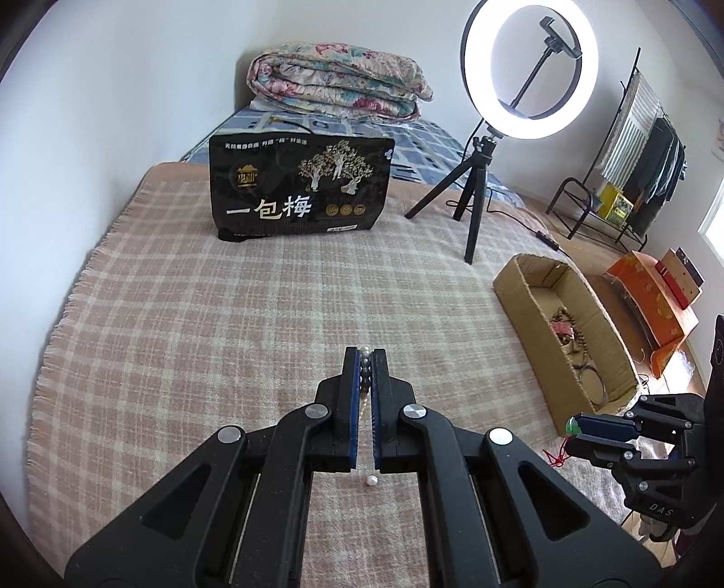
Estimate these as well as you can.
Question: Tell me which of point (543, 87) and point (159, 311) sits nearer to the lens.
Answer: Point (159, 311)

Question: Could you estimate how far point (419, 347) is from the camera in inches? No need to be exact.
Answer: 12 inches

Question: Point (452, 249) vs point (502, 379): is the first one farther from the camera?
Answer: Yes

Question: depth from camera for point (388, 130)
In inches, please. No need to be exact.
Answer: 38 inches

